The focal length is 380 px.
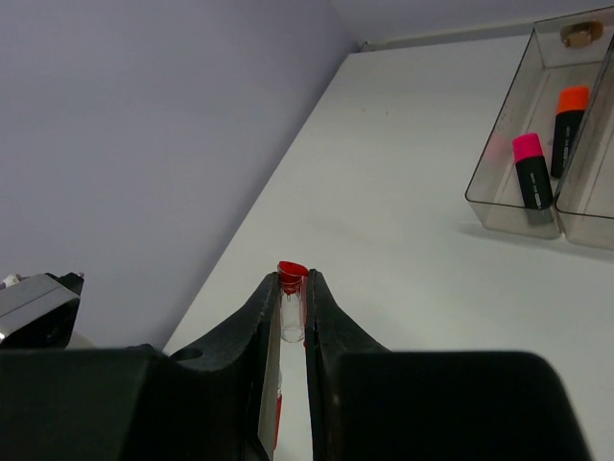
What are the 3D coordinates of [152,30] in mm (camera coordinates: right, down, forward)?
(-223, -289, 535)

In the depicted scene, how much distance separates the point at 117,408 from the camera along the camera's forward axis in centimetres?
3.1

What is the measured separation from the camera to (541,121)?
419 mm

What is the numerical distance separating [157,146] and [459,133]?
0.44 meters

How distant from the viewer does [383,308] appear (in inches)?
16.93

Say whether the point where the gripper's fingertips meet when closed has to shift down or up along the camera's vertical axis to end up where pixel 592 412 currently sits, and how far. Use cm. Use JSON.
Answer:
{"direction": "down", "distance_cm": 11.4}

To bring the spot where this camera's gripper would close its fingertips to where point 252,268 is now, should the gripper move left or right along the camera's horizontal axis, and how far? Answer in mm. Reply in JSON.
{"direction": "left", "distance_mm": 84}

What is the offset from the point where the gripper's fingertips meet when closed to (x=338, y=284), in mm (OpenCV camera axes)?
(43, 46, 336)

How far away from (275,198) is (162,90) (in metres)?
0.24

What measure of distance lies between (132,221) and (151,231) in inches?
1.35

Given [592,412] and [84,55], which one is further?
[84,55]

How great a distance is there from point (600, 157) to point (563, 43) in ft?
0.47

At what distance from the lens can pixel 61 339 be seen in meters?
0.19

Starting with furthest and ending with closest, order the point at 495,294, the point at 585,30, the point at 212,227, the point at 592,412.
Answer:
the point at 212,227 → the point at 585,30 → the point at 495,294 → the point at 592,412

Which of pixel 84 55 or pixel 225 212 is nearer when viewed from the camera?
pixel 84 55

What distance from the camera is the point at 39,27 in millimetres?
460

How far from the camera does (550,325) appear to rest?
1.063 ft

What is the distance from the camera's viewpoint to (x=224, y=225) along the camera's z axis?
0.70 meters

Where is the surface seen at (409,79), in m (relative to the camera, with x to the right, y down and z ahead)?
(0.158, -0.242, 0.592)

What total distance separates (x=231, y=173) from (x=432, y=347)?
454 millimetres

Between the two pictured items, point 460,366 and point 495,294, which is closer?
point 460,366

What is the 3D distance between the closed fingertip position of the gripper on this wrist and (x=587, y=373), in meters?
0.28

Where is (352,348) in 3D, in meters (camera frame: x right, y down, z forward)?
(0.009, 0.024, 0.078)

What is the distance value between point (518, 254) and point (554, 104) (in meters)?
0.19

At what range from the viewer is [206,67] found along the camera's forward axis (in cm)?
59.7

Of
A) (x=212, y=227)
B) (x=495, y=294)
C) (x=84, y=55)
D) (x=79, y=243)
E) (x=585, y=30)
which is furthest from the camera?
(x=212, y=227)

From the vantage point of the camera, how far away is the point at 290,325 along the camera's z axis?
0.16 metres
